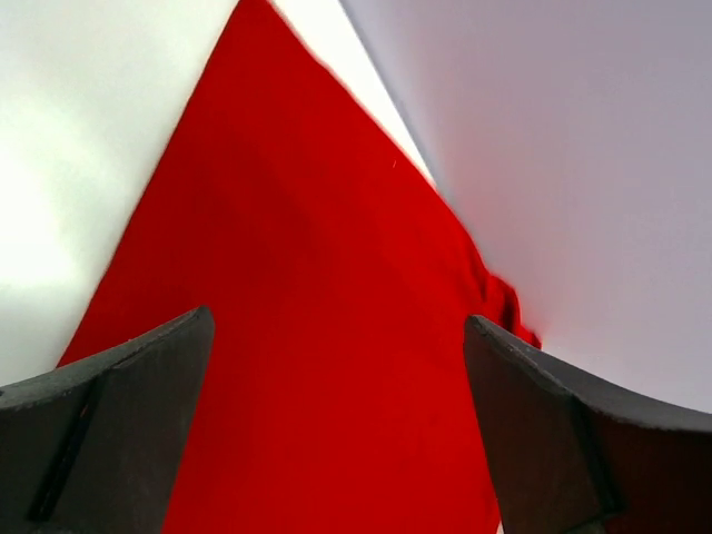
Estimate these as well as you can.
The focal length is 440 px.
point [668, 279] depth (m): 0.426
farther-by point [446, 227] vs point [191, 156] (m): 0.197
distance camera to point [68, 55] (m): 0.250
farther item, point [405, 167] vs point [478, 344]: point [405, 167]
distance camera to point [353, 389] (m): 0.409
